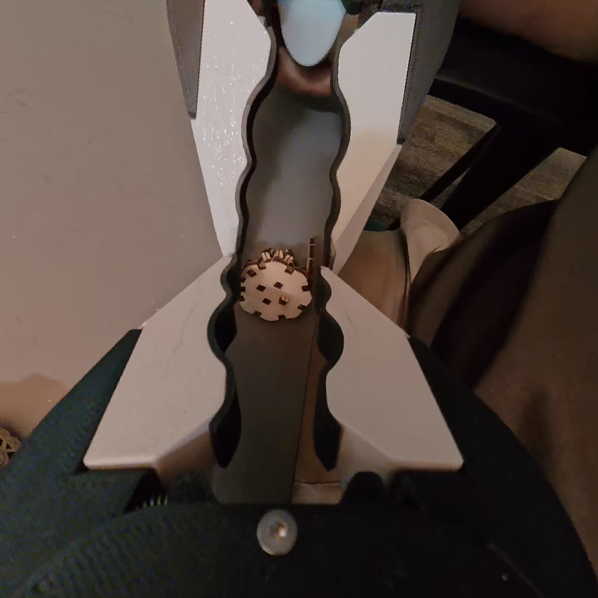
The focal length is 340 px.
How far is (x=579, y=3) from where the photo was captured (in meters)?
0.219

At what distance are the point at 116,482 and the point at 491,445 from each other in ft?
0.230

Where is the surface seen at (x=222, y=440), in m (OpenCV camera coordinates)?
(-0.016, 0.029, 0.070)

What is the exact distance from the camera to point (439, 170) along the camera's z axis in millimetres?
1351

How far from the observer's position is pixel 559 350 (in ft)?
0.548

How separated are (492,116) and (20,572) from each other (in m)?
0.327

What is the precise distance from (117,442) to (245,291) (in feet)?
0.308

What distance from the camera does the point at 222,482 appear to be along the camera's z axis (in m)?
0.134

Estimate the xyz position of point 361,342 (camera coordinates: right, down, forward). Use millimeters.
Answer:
(16, 12, 93)

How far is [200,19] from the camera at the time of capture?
4.62 inches

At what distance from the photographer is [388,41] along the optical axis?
0.120m

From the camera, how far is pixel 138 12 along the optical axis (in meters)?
0.198

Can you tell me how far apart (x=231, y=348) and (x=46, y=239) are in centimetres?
9.2

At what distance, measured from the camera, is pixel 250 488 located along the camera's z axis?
13.6cm

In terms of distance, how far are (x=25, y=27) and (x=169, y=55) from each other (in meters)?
0.071

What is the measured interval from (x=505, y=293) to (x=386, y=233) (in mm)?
154

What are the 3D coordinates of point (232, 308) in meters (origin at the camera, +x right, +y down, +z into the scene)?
(-0.021, 0.003, 0.105)

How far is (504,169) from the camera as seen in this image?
0.326m
